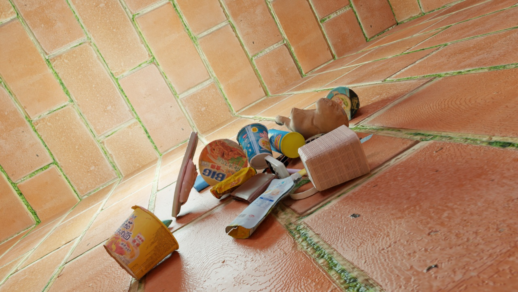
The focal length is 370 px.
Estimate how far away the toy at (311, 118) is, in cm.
105.1
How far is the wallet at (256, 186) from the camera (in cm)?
94.7
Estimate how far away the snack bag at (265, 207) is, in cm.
79.1
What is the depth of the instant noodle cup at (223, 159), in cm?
115.6
